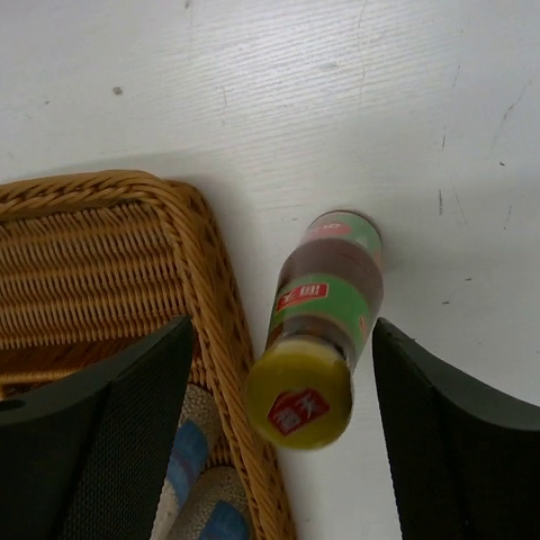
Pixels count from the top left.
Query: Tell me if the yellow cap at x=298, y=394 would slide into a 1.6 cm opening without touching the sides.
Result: no
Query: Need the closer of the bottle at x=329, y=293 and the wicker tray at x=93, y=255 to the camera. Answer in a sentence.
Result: Between the bottle at x=329, y=293 and the wicker tray at x=93, y=255, the one more in the foreground is the bottle.
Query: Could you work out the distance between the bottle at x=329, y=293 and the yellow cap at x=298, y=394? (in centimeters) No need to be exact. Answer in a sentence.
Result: The yellow cap at x=298, y=394 lies at a distance from the bottle at x=329, y=293 of about 5 cm.
